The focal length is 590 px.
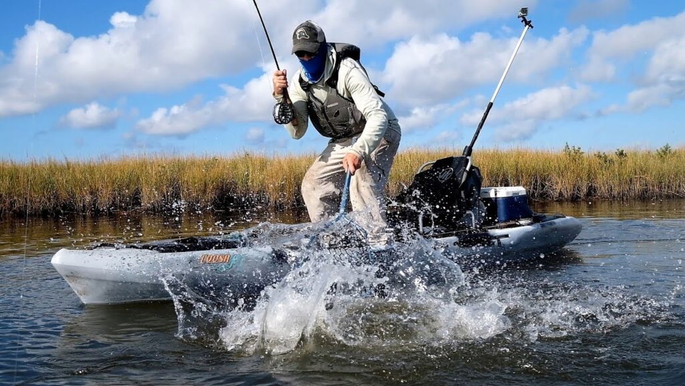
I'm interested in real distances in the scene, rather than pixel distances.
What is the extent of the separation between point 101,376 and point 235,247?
78.9 inches

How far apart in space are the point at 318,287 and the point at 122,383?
143 centimetres

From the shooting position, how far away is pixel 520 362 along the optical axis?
3.28 m

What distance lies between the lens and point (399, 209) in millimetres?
6113

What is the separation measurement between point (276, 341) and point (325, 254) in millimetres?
1019

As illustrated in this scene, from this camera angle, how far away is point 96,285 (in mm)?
4812

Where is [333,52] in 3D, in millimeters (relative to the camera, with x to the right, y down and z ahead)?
(-76, -1183, 4953)

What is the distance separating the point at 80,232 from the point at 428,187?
19.5 ft

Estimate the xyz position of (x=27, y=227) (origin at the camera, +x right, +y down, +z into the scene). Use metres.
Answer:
(-5.42, 0.59, 10.10)

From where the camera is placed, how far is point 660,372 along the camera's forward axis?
10.1ft

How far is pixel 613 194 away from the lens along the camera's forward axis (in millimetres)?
14000

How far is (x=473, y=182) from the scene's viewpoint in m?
6.22

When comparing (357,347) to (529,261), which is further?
(529,261)

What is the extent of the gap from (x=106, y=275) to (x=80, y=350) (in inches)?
43.0

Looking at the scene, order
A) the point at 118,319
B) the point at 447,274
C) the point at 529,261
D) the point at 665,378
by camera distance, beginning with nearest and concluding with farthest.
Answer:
the point at 665,378
the point at 118,319
the point at 447,274
the point at 529,261

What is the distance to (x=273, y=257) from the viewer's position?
4.97m

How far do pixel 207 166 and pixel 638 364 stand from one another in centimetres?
1159

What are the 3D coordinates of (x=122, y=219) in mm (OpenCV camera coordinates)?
(-4178, 501, 11125)

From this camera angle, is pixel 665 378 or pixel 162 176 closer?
pixel 665 378

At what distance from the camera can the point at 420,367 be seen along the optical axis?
3.25 meters

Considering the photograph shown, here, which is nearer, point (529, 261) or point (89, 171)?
point (529, 261)

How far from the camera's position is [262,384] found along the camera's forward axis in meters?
3.09

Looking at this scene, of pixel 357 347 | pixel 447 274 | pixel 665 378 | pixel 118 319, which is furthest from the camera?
pixel 447 274
